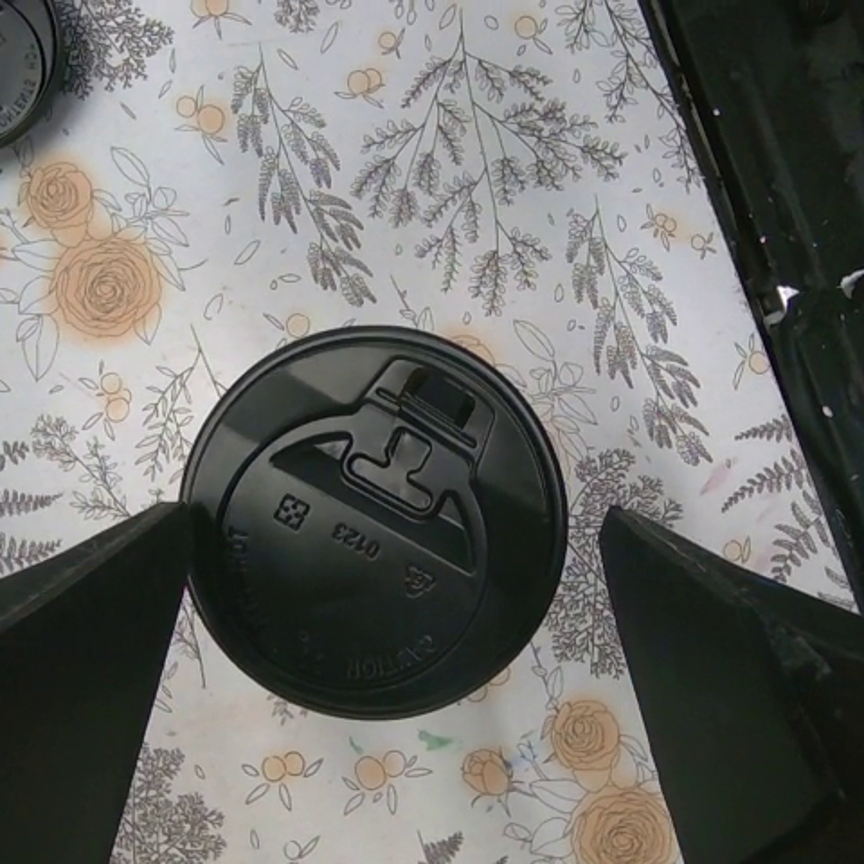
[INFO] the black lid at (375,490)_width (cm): 7.9
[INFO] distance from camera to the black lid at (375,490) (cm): 15.1
